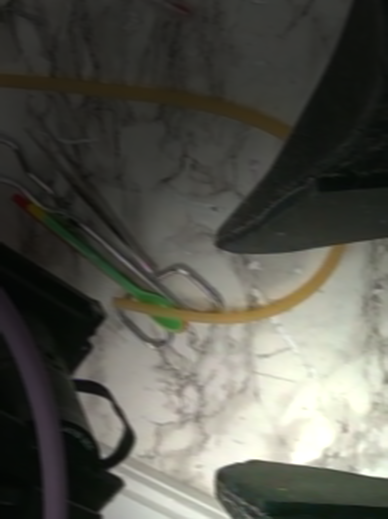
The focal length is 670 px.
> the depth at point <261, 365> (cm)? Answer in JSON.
{"value_cm": 47.6}
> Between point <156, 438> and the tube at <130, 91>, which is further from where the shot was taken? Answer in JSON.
{"value": "point <156, 438>"}
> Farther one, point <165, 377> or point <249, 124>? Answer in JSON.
{"value": "point <165, 377>"}
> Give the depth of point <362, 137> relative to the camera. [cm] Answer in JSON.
{"value_cm": 7.1}
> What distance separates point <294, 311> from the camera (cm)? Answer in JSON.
{"value_cm": 44.3}
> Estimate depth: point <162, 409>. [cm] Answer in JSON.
{"value_cm": 53.0}
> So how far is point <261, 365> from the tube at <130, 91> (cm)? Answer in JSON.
{"value_cm": 21.2}
